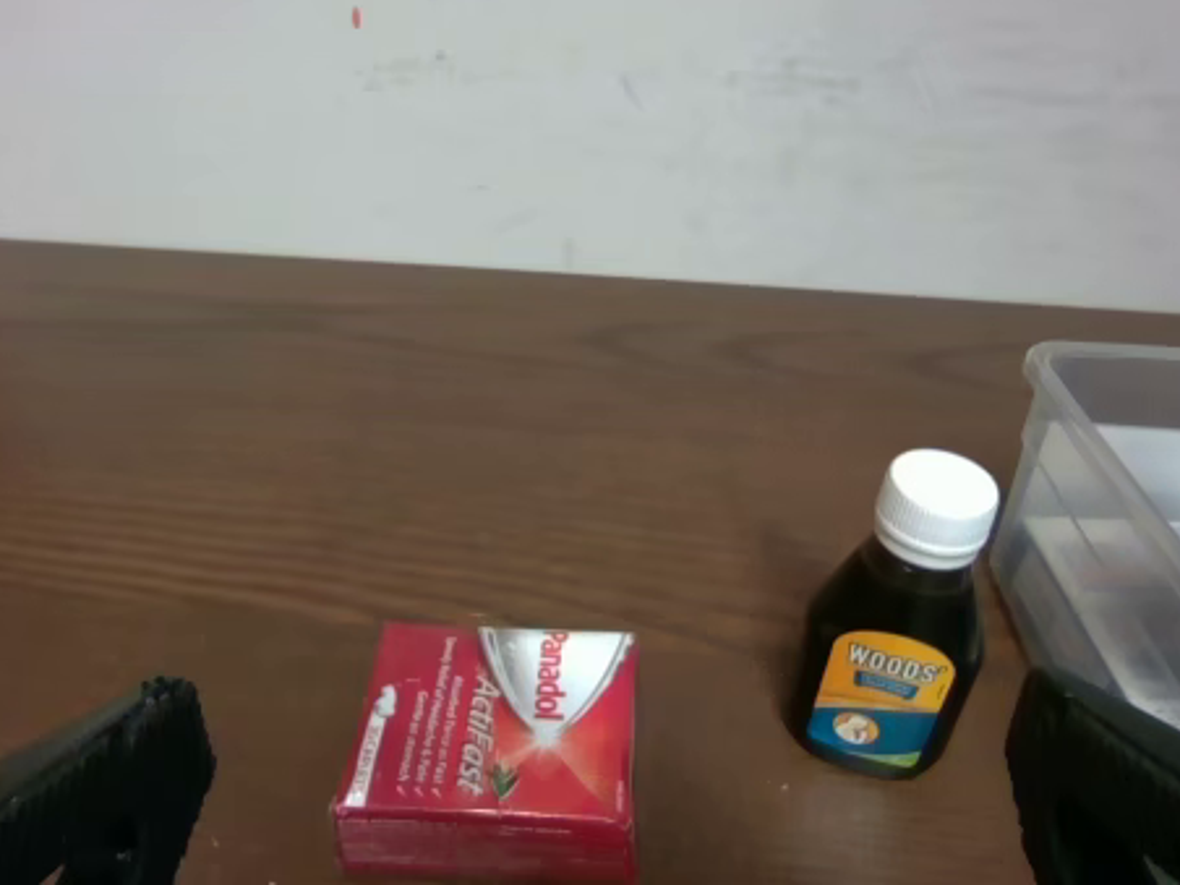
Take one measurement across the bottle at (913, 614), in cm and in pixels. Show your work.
Actual size ≈ 4.6 cm
Opposite edges: (825, 585), (979, 637)
Size in the image = √((979 − 825)² + (637 − 585)²) = 163 px
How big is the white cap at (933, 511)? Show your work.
Actual size ≈ 3.4 cm
Opposite edges: (916, 565), (953, 454)
Size in the image = √((953 − 916)² + (565 − 454)²) = 117 px
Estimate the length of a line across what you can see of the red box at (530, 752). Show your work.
Actual size ≈ 8.0 cm
Opposite edges: (358, 747), (632, 756)
Size in the image = √((632 − 358)² + (756 − 747)²) = 274 px
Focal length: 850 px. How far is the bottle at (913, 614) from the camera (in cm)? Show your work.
Depth = focal length × actual size ÷ size in the image = 850 × 4.6 ÷ 163 = 24.0 cm
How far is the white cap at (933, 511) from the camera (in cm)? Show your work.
Depth = focal length × actual size ÷ size in the image = 850 × 3.4 ÷ 117 = 24.7 cm
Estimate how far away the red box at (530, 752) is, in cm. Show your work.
Depth = focal length × actual size ÷ size in the image = 850 × 8.0 ÷ 274 = 24.8 cm
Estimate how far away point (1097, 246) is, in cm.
58.3
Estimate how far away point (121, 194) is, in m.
0.623
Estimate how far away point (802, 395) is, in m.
0.490
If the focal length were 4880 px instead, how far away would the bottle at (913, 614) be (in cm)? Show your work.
Depth = focal length × actual size ÷ size in the image = 4880 × 4.6 ÷ 163 = 137.7 cm
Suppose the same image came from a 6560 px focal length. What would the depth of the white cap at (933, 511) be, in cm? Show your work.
Depth = focal length × actual size ÷ size in the image = 6560 × 3.4 ÷ 117 = 190.6 cm
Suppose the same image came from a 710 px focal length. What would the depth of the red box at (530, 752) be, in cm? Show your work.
Depth = focal length × actual size ÷ size in the image = 710 × 8.0 ÷ 274 = 20.7 cm
